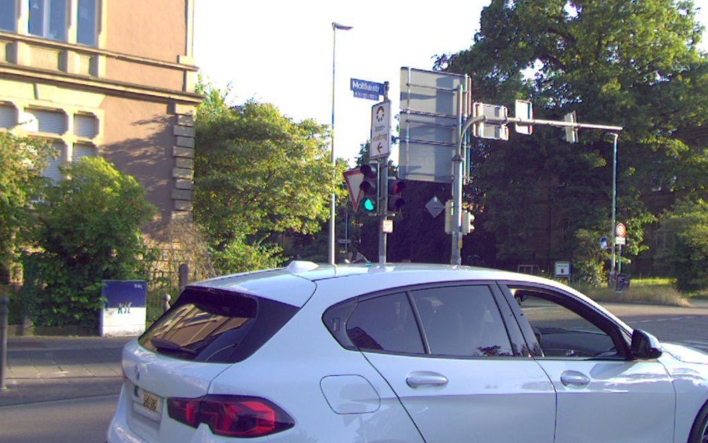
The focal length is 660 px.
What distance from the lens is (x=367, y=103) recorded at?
1132 centimetres

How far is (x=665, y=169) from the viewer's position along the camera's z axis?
4380cm

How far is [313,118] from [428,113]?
3529 mm

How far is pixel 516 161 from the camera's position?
170ft

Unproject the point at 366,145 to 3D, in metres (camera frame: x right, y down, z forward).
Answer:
(0.22, -1.22, 11.15)

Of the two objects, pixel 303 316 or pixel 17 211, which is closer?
pixel 303 316

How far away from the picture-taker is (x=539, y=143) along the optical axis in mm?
42944

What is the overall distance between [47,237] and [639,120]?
1504 inches

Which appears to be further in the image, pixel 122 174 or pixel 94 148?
pixel 94 148

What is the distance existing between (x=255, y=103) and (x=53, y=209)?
328 inches

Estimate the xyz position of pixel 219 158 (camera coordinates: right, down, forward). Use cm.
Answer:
(-451, -202, 2239)

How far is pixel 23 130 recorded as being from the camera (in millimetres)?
16532

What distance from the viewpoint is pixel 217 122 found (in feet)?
62.6

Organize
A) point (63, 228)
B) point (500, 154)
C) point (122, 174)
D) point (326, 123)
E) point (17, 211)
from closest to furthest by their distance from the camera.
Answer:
point (63, 228)
point (17, 211)
point (122, 174)
point (326, 123)
point (500, 154)

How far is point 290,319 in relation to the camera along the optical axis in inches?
110

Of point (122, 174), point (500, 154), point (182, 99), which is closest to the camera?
point (122, 174)

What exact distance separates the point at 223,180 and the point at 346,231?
188 feet

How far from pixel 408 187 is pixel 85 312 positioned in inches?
1891

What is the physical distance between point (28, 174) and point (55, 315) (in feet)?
11.6

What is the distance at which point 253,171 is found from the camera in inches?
720

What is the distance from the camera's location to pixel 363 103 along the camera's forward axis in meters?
11.3

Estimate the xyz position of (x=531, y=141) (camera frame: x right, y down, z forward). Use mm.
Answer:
(12050, -5146, 44572)

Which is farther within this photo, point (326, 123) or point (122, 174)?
point (326, 123)
